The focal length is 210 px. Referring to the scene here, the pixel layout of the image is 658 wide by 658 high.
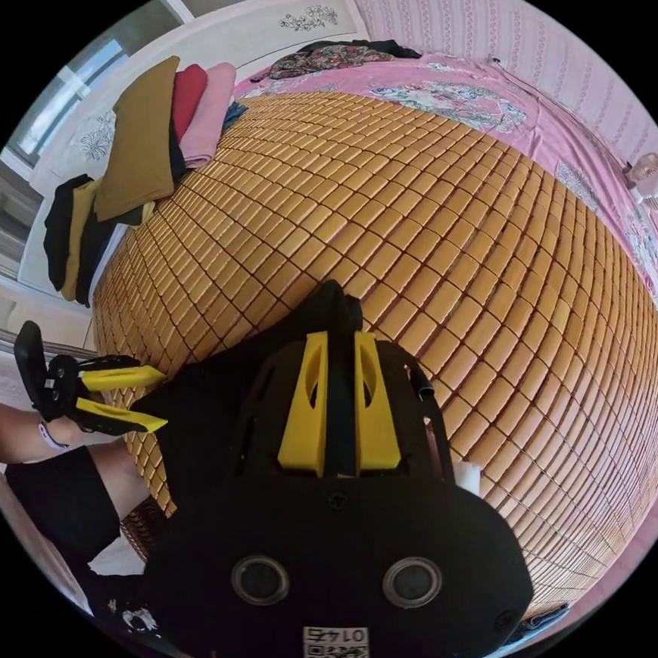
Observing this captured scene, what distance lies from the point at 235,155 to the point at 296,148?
0.139m

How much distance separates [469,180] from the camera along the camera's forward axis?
19.2 cm

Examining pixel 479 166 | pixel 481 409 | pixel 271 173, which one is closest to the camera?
pixel 481 409

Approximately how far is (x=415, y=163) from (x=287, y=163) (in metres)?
0.185

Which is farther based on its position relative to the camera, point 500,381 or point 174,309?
point 174,309

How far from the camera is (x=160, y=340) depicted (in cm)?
24.6

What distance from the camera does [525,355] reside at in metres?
0.144

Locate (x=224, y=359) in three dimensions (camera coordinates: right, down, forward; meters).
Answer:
(-0.111, 0.031, 0.209)

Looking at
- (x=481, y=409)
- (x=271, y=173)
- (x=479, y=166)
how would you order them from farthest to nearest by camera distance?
1. (x=271, y=173)
2. (x=479, y=166)
3. (x=481, y=409)

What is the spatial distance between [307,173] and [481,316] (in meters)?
0.278

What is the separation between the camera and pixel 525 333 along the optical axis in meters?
0.148

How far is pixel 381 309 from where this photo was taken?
0.188 m

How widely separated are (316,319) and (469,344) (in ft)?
0.464

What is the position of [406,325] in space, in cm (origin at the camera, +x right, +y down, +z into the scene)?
(6.9, -0.4, 18.0)

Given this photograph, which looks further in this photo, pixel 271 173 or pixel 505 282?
pixel 271 173

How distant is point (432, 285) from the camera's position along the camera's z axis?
181 millimetres

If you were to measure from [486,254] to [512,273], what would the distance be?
0.033 metres

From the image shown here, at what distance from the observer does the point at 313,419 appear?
0.229ft

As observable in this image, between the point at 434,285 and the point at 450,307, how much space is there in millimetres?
26

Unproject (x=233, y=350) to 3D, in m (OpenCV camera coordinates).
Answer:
(-0.100, 0.022, 0.210)

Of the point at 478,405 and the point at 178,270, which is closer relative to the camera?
the point at 478,405

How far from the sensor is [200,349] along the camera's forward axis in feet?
0.738

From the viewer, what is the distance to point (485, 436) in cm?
14.1
